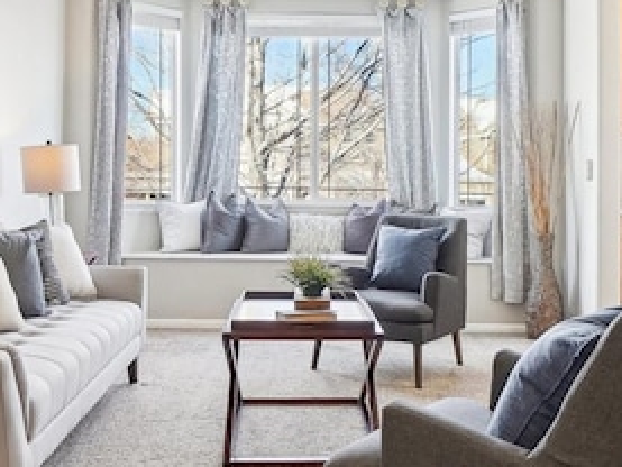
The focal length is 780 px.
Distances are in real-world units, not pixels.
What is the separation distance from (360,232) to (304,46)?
5.50 ft

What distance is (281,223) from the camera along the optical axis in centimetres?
610

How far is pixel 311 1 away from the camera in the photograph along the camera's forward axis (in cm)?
624

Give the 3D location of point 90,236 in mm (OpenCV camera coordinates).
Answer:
(-1577, 16, 5645)

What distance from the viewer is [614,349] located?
157 centimetres

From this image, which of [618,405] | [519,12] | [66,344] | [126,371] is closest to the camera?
[618,405]

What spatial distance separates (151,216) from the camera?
6.19 meters

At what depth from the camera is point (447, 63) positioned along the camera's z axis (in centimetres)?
622

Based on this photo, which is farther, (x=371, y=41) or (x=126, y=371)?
(x=371, y=41)

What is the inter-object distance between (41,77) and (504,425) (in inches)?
167

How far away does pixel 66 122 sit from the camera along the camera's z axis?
18.6 ft

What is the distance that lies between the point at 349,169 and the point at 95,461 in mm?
3799

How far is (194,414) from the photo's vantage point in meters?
3.74

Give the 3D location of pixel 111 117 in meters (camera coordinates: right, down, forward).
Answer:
(-1.44, -0.84, 5.63)

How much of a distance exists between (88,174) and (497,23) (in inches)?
126

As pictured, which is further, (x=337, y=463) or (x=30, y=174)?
(x=30, y=174)

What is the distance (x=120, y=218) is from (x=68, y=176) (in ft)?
3.69

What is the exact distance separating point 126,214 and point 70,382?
3302 mm

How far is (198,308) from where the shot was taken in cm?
581

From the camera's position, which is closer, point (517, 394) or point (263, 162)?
point (517, 394)

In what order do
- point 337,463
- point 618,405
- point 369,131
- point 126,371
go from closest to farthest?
point 618,405 < point 337,463 < point 126,371 < point 369,131

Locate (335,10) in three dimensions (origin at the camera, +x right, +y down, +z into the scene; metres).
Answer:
(0.20, -1.82, 6.25)

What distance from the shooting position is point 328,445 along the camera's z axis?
334cm
